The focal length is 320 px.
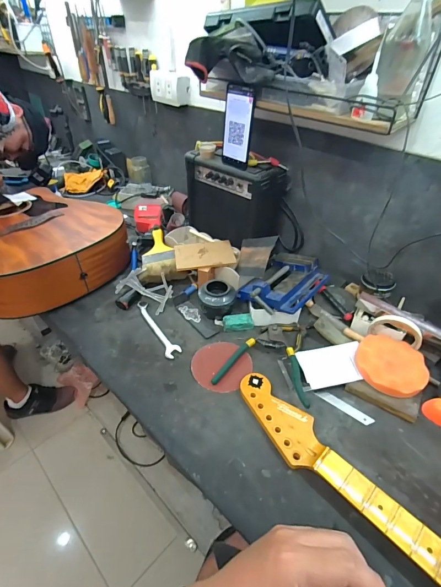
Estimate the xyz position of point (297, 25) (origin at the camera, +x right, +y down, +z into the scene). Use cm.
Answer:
(13.0, -45.4, 53.7)

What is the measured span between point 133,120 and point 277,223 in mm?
687

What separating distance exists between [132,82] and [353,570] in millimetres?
1257

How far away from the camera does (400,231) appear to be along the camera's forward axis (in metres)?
0.669

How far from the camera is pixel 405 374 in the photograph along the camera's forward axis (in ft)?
1.900

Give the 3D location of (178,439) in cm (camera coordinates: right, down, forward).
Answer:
(-6.7, 23.5, 50.9)

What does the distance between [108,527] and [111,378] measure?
2.626 ft

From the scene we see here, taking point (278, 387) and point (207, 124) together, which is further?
point (207, 124)

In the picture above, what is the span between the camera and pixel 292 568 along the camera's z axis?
255 mm

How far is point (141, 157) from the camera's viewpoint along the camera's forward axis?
1157mm

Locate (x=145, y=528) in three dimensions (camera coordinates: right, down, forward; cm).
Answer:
(-24.8, 78.2, 105.2)

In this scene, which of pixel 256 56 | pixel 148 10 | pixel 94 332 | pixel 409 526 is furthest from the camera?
pixel 148 10

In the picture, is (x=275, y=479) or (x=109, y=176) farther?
(x=109, y=176)

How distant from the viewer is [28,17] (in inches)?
48.92

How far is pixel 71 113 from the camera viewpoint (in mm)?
1361

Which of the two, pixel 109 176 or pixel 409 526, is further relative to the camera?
pixel 109 176

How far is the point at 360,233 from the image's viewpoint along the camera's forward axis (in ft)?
2.399

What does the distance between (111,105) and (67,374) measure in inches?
43.17

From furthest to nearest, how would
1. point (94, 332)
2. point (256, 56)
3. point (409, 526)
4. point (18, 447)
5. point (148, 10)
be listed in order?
1. point (18, 447)
2. point (148, 10)
3. point (94, 332)
4. point (256, 56)
5. point (409, 526)

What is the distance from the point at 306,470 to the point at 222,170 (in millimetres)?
648

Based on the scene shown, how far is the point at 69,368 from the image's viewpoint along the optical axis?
140.4cm

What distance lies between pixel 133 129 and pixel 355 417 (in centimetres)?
116.7

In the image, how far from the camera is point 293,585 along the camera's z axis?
251mm
